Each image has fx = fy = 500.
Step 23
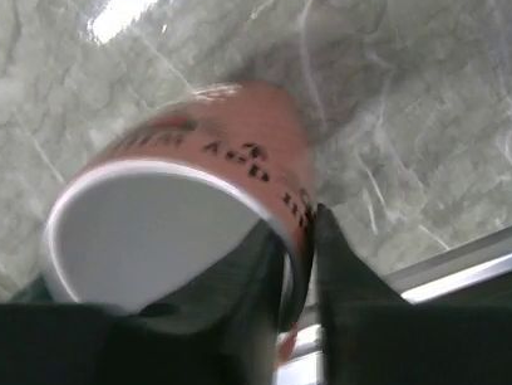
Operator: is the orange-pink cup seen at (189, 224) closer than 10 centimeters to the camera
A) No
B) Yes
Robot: A
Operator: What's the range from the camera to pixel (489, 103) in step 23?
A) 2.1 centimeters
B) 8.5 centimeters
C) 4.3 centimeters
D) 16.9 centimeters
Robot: D
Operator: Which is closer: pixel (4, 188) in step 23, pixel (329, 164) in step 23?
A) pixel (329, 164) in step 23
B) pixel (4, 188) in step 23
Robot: A
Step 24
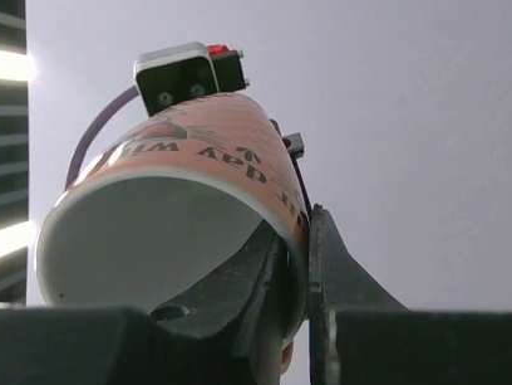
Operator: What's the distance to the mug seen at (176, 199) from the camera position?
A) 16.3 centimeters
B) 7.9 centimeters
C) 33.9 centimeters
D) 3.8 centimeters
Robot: A
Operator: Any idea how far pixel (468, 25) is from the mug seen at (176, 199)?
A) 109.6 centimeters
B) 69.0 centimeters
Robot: B
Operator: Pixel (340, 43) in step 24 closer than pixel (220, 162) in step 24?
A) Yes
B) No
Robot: B
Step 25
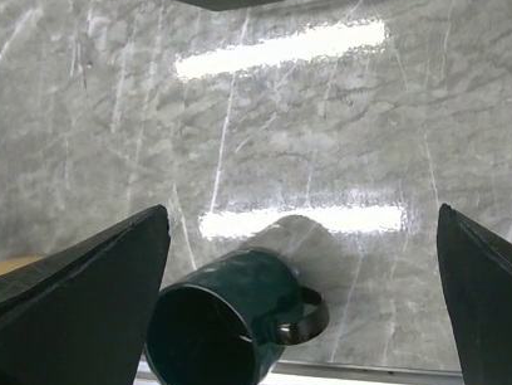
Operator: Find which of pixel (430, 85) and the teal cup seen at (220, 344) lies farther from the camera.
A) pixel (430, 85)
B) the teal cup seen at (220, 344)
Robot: B
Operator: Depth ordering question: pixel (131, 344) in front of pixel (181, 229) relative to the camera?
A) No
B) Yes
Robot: B
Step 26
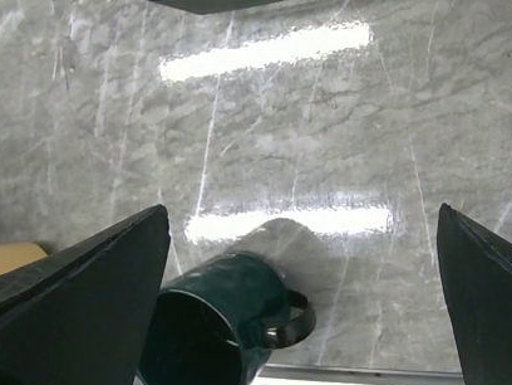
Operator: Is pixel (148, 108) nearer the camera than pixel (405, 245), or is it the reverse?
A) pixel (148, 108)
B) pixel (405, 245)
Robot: B
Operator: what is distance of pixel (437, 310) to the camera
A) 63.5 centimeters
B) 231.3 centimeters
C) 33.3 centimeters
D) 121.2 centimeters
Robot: C
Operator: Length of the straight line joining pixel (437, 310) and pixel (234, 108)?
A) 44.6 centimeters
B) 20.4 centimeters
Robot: B
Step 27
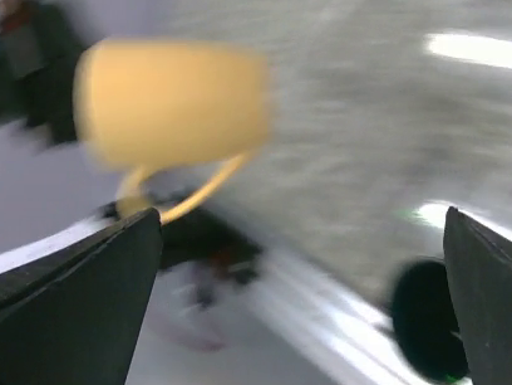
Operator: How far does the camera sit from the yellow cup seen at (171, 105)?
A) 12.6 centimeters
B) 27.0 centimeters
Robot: B
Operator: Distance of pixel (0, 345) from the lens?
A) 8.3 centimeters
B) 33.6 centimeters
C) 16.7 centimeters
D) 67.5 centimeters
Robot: A
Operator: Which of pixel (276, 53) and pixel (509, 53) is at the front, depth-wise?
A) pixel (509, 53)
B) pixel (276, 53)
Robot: A
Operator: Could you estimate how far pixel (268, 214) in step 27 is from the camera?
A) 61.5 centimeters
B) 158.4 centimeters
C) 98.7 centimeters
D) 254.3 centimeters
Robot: A
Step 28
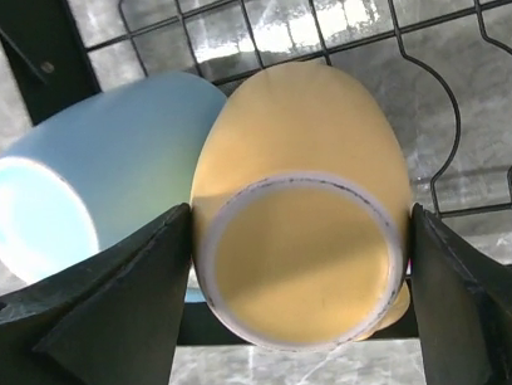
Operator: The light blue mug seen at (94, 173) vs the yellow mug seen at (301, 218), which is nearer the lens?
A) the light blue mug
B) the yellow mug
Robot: B
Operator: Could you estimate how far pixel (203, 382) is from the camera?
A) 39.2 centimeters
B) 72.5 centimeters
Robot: A
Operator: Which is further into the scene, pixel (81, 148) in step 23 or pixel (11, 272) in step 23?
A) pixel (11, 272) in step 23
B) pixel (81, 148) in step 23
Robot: A
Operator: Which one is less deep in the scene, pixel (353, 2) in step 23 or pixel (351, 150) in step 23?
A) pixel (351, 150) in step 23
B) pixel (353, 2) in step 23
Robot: B
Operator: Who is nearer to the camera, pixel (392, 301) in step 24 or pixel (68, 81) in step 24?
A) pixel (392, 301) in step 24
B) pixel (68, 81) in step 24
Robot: A
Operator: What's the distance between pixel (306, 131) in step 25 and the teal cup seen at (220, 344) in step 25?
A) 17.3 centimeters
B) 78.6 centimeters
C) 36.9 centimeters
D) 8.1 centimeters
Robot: A
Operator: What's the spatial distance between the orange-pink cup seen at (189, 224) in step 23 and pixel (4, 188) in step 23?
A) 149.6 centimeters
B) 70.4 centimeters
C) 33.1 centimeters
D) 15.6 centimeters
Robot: D
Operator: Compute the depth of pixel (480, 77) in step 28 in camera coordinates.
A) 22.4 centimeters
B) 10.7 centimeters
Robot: A
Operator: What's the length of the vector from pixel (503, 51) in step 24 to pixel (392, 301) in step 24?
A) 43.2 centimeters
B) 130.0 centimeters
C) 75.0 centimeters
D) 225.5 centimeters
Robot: C
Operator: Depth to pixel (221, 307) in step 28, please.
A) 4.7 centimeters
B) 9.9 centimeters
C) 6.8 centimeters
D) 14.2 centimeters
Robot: D
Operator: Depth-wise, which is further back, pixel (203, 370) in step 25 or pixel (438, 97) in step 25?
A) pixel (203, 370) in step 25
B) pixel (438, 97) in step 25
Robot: A
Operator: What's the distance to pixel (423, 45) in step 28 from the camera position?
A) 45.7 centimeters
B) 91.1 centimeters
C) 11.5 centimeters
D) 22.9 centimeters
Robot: D
